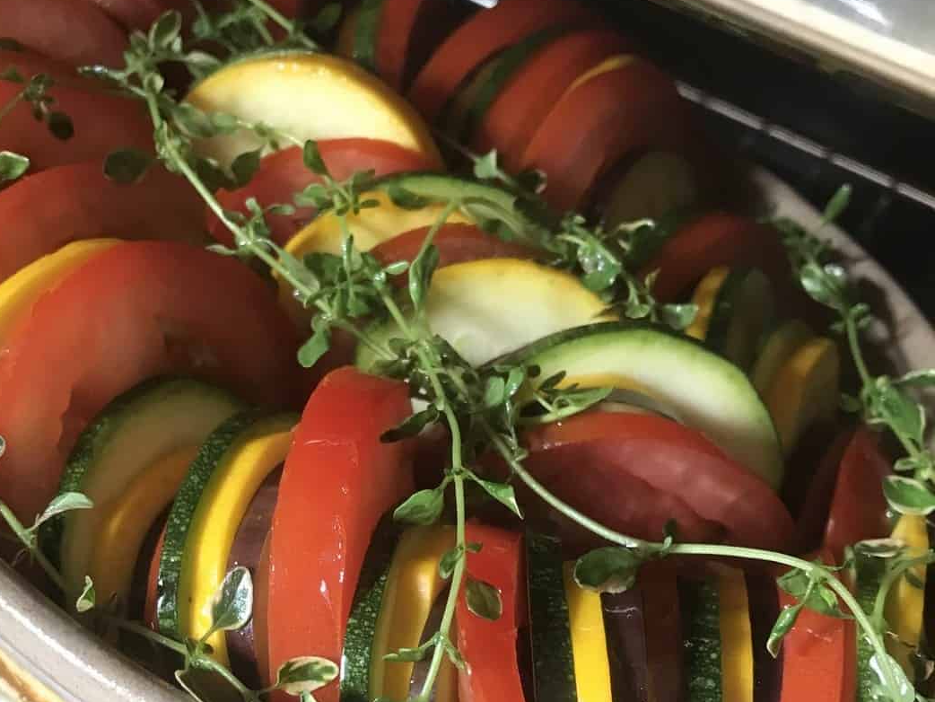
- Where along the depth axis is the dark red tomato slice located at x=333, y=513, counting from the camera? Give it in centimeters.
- I'd say 26.3 cm.
